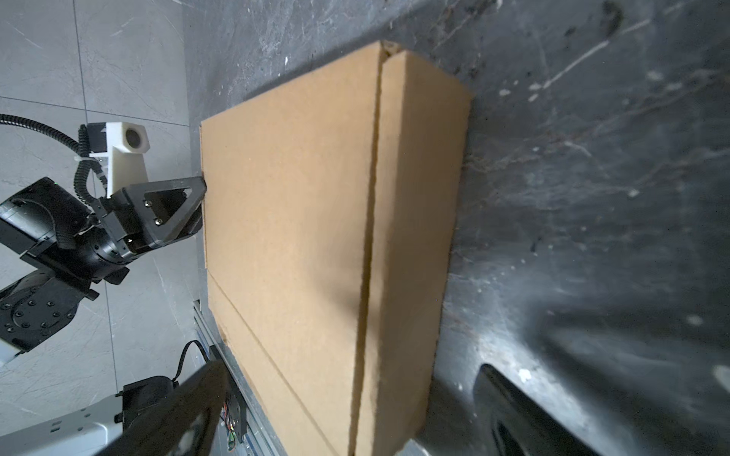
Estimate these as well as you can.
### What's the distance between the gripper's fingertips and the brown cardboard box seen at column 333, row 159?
about 7.8 centimetres

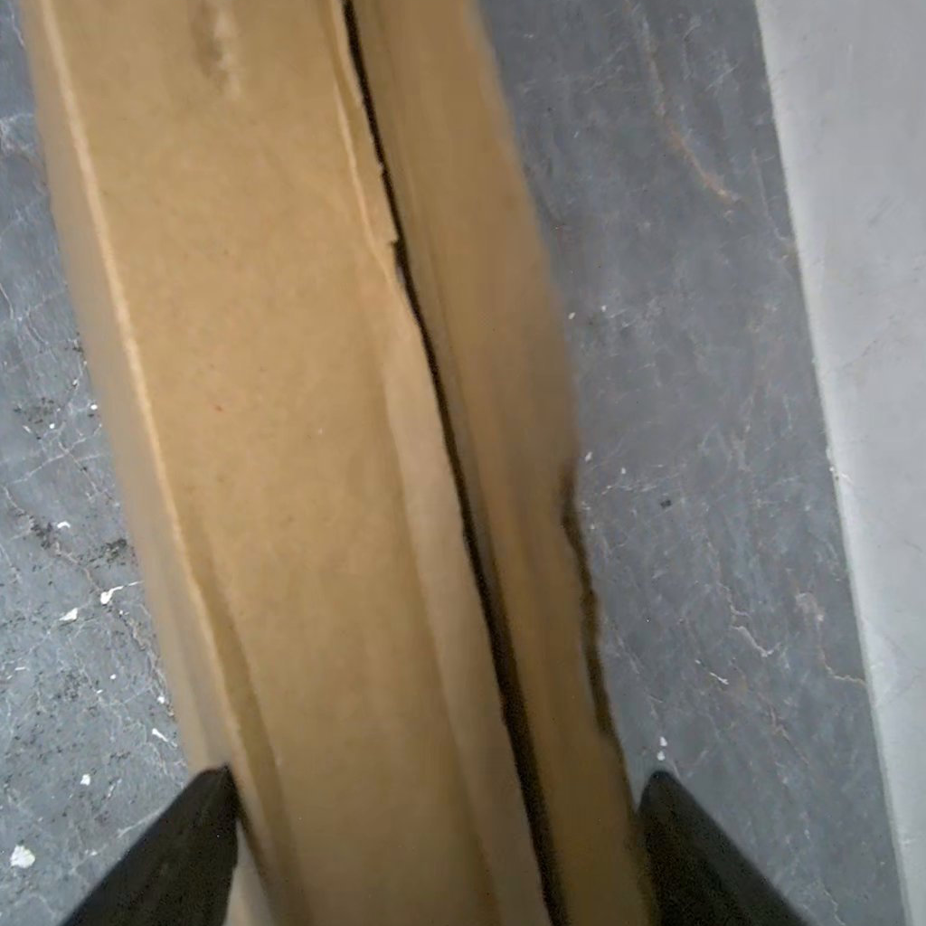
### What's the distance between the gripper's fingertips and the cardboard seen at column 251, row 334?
about 7.1 centimetres

